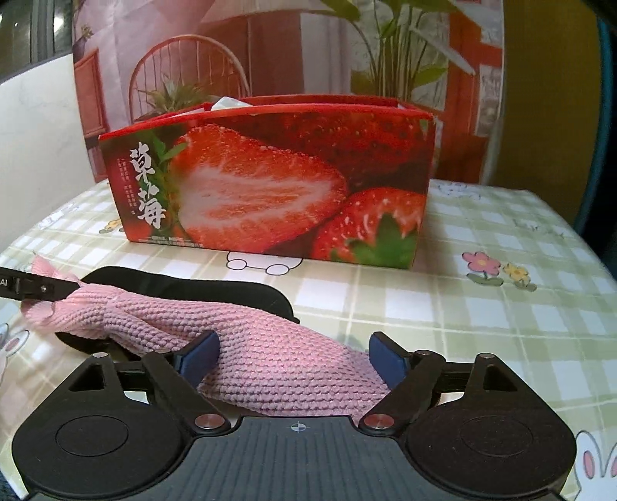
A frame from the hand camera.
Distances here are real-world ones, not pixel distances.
The point at (427,329) lies at a distance from the point at (500,300) of about 83 mm.
The direct distance between the point at (217,140) and the point at (299,210) works out to 88 mm.
Measured in 3D, the distance from the point at (229,202) to the point at (223,153) is 43 mm.
The distance between the lens and the point at (229,202) is 238 mm.
Of the point at (427,329) and the point at (299,210), the one farther from the camera is the point at (299,210).
The point at (500,300) is at a depth of 195 mm.
The point at (223,153) has a depth from the camera of 212 mm.
